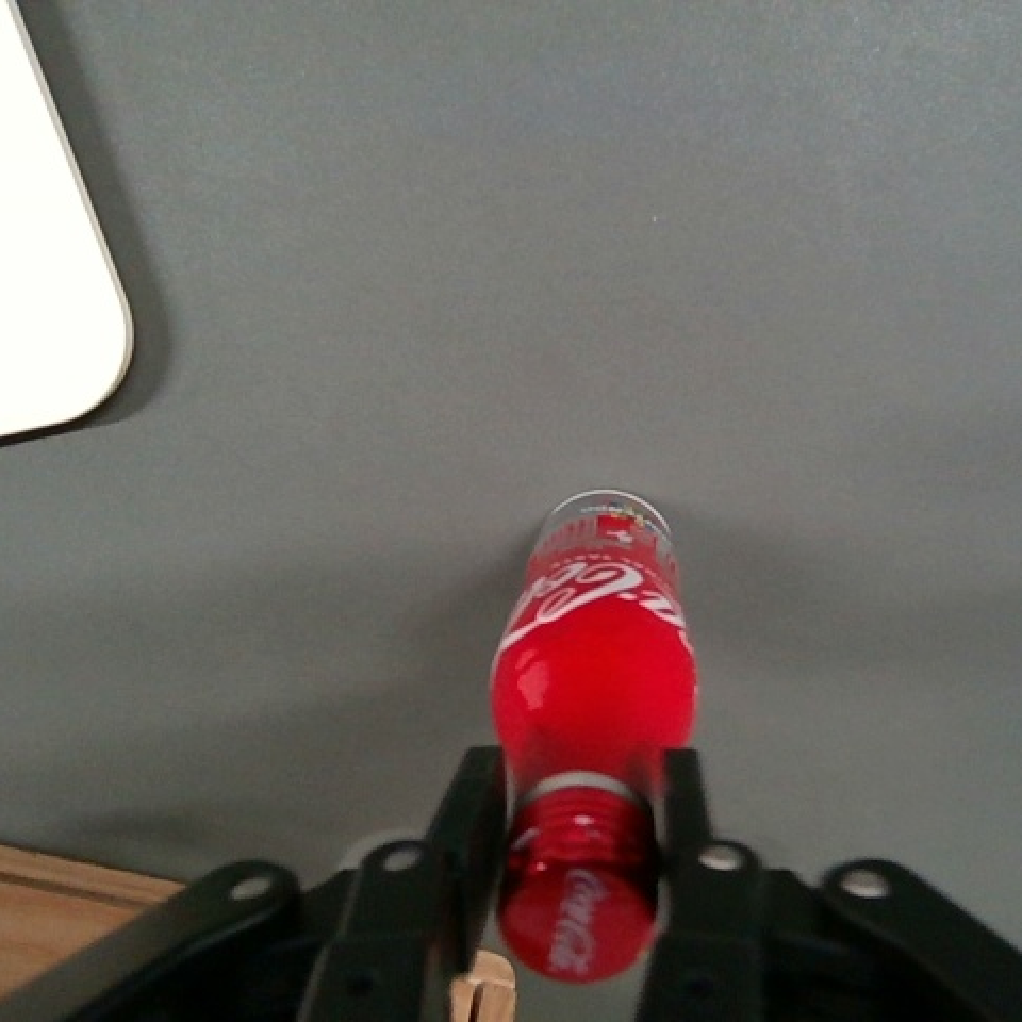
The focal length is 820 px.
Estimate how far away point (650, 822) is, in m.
0.140
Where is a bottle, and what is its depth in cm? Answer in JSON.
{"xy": [595, 671], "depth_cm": 17.1}
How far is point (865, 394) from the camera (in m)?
0.296
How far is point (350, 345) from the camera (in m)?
0.283
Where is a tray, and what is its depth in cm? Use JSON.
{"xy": [15, 237], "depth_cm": 26.5}
